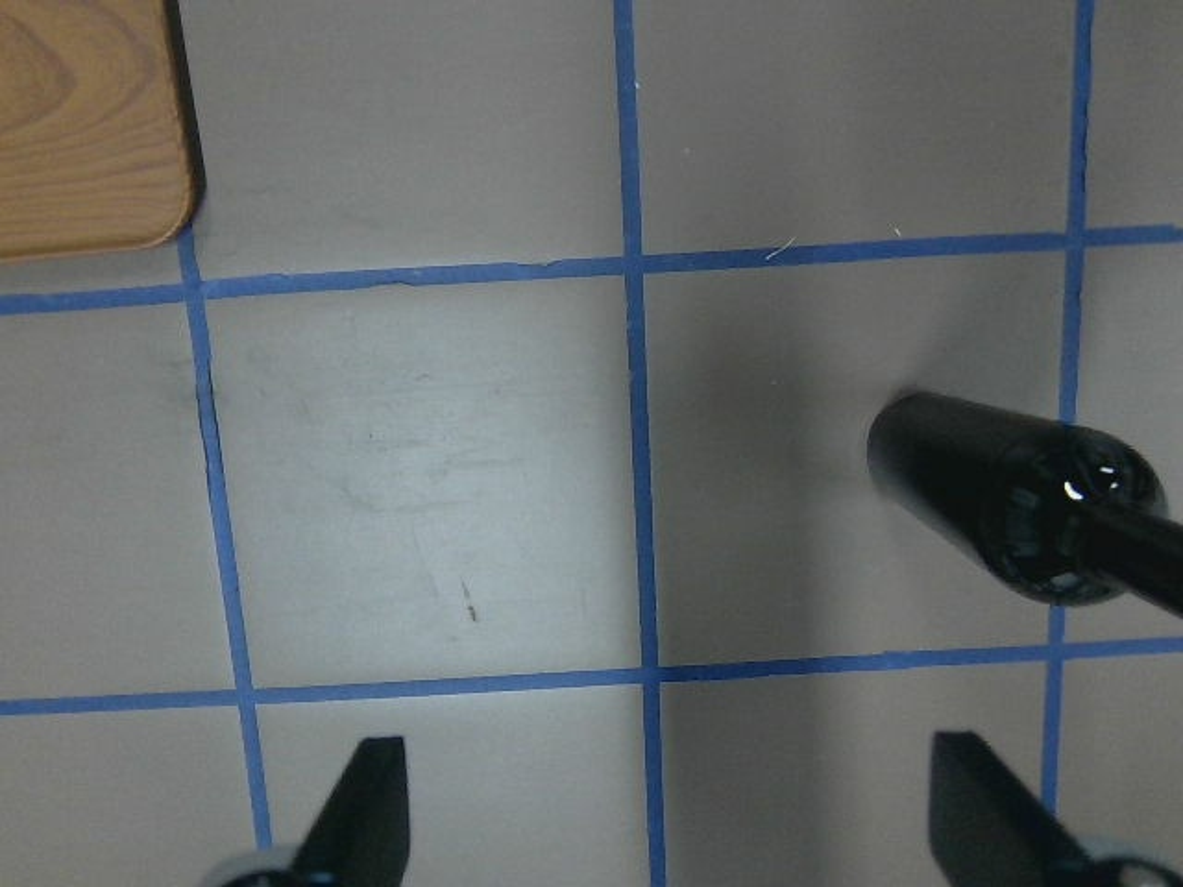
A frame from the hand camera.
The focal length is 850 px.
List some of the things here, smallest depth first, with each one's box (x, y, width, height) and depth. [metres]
1. black bottle: [869, 392, 314, 223], 0.318 m
2. brown wooden board: [0, 0, 198, 262], 0.451 m

